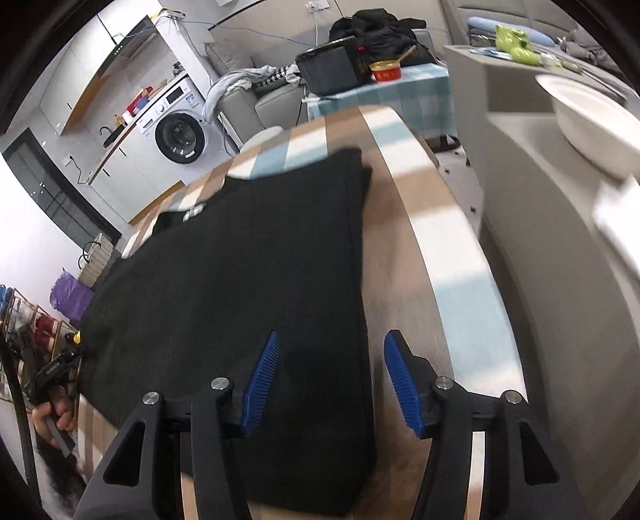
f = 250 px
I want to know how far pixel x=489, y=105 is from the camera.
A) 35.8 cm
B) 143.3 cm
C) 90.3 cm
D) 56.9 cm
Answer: A
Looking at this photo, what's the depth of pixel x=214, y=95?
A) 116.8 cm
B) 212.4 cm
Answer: A
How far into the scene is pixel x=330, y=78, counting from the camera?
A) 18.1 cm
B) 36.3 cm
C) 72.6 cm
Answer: C
